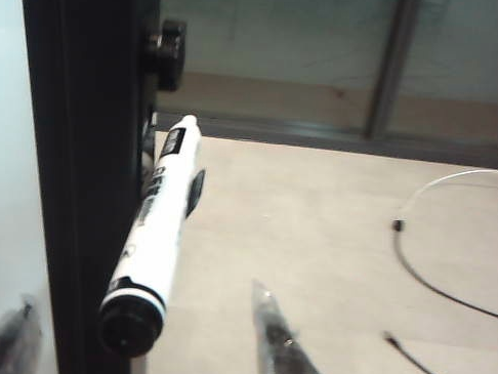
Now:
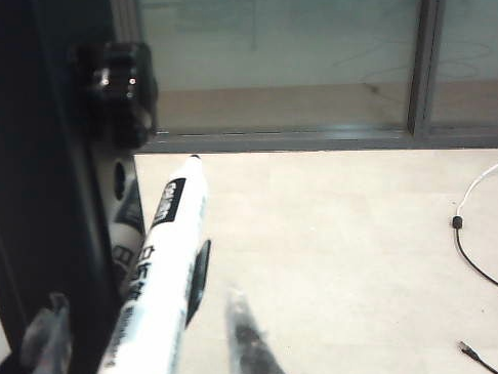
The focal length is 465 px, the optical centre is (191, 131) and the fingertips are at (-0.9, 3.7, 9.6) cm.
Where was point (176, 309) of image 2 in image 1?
[180, 206]
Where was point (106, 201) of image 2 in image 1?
[144, 124]
